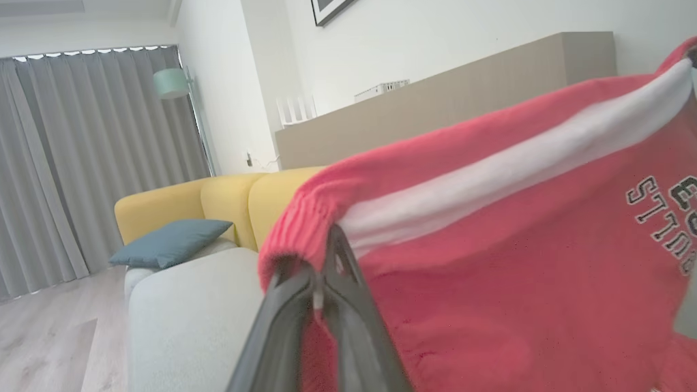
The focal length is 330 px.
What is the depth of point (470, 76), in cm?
81.9
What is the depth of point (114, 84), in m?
3.29
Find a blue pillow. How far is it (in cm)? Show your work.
Position in the image: (174, 242)
Edges: (128, 265), (221, 220)
Apparent size = sqrt((221 - 128)^2 + (265 - 220)^2) = 103 px
Physical size: about 51.1 cm
Distance from the camera = focal length * physical size / apparent size = 330 * 51.1 / 103 = 163.7 cm
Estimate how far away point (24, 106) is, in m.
2.91
